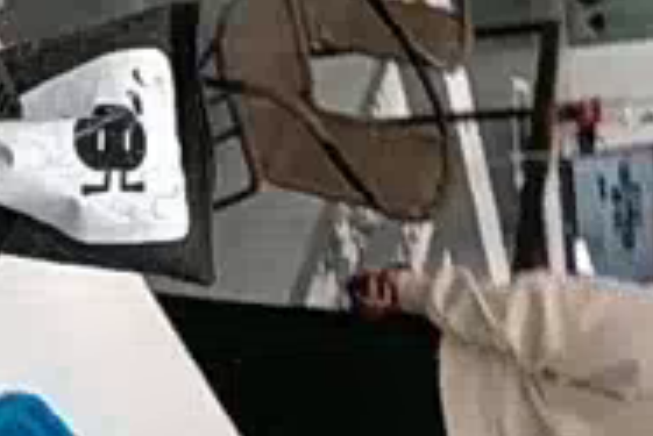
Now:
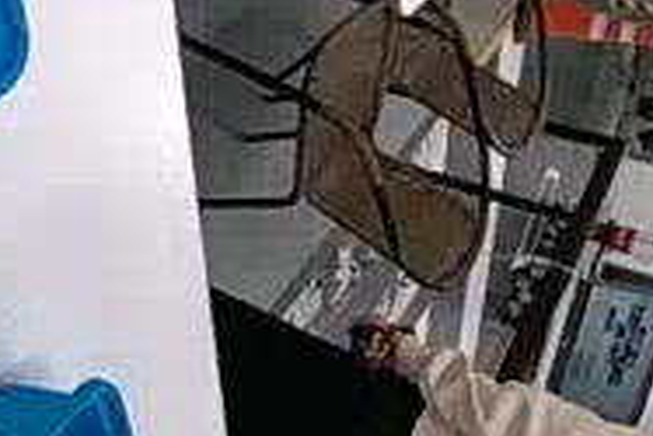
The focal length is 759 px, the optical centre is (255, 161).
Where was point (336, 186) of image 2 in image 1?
[294, 158]
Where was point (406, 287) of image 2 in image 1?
[418, 239]
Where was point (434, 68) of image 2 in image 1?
[353, 16]
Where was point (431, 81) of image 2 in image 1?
[354, 30]
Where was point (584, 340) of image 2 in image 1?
[585, 216]
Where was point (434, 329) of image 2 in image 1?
[462, 271]
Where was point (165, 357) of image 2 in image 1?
[121, 362]
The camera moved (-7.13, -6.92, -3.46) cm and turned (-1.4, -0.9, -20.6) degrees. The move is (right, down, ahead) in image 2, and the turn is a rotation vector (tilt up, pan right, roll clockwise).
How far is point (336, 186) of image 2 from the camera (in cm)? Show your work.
Match in image 1: (294, 158)
Lens distortion: small
With the camera's turn undone = (294, 158) rotated by (1.4, 0.9, 20.6) degrees = (308, 156)
Parallax in y = 156 − 186 = -30 px
Pixels from centre = 156 − 161 = -5 px
Depth = (focal length × move down − pixels from centre × move ahead) ÷ parallax = (759 × (-6.92) − (-5) × (-3.46)) ÷ (-30) = (-5252.28 − 17.3) ÷ (-30) = -5269.58 ÷ (-30) = 175.7 cm
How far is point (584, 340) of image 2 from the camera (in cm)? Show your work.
Match in image 1: (585, 216)
Lens distortion: small
With the camera's turn undone = (585, 216) rotated by (1.4, 0.9, 20.6) degrees = (560, 313)
Parallax in y = 313 − 340 = -27 px
Pixels from centre = 313 − 161 = 152 px
Depth = (focal length × move down − pixels from centre × move ahead) ÷ parallax = (759 × (-6.92) − 152 × (-3.46)) ÷ (-27) = (-5252.28 − (-525.92)) ÷ (-27) = -4726.36 ÷ (-27) = 175.1 cm
